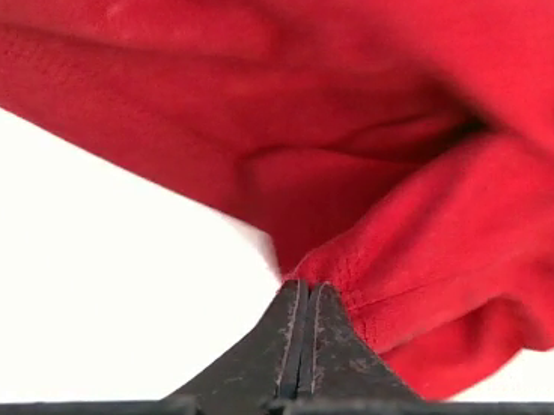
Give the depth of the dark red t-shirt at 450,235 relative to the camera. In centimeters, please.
approximately 24 centimeters

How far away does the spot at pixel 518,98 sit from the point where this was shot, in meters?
approximately 0.23 meters

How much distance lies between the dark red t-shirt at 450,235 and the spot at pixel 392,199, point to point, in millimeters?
approximately 30 millimeters

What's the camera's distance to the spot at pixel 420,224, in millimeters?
approximately 237 millimeters

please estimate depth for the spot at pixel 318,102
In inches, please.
approximately 9 inches

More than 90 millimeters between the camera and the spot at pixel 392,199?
yep

